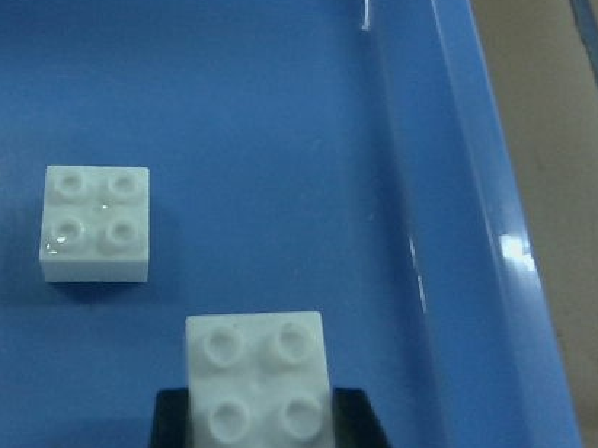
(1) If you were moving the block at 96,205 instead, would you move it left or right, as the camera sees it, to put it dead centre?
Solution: right
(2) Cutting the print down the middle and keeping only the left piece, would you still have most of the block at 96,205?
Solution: yes
